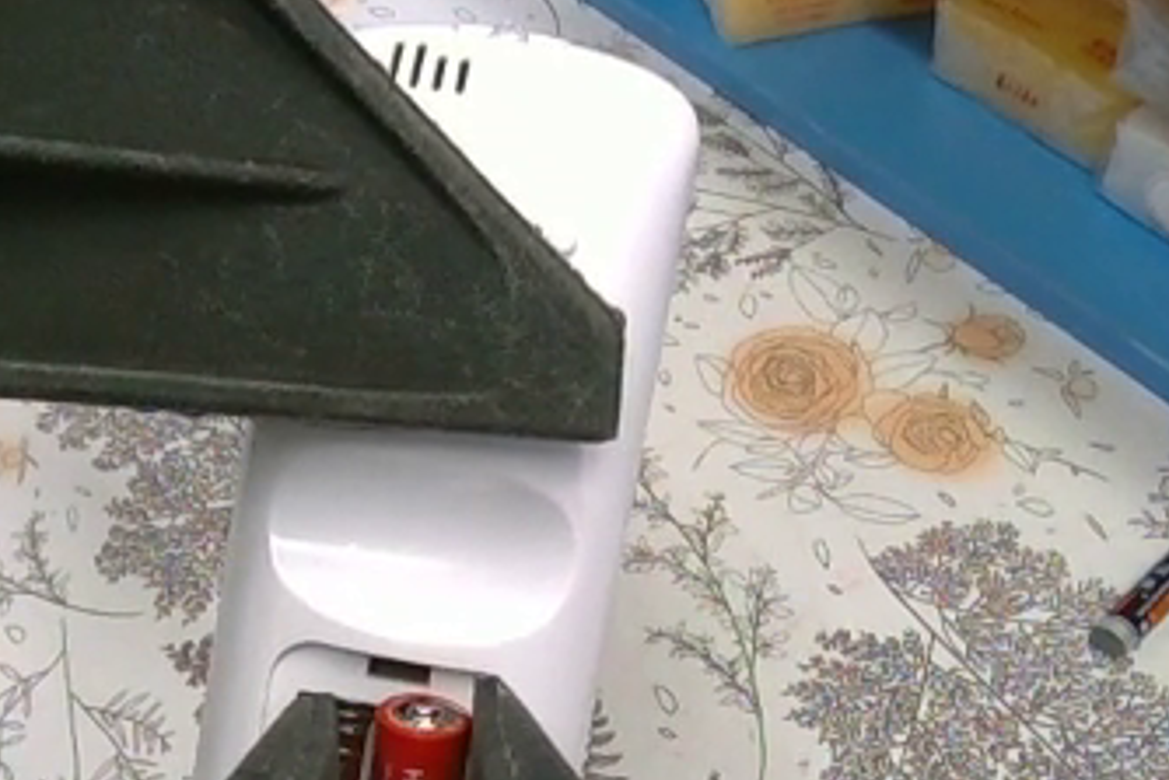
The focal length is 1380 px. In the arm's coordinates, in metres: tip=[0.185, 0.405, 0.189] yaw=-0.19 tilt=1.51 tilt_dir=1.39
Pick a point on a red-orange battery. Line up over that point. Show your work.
Red-orange battery: at (421, 746)
Where the gripper would land: (405, 730)
Gap right in the image ~ 0.002 m
Gap up in the image ~ -0.003 m
Image right, in the arm's axes = (cos(yaw), sin(yaw)) = (cos(-0.19), sin(-0.19)) = (0.982, -0.189)
Image up, in the arm's axes = (-sin(yaw), cos(yaw)) = (0.189, 0.982)
Move = gap right * image right + gap up * image up = 0.002 * (0.982, -0.189) + (-0.003) * (0.189, 0.982) = (0.001, -0.003) m
Target = tip + move = (0.185, 0.405) + (0.001, -0.003) = (0.186, 0.402) m
Length of the move = sqrt(0.001**2 + (-0.003)**2) = 0.003 m
Lined up before the move (within 0.02 m)? 0.003 < 0.02, so yes
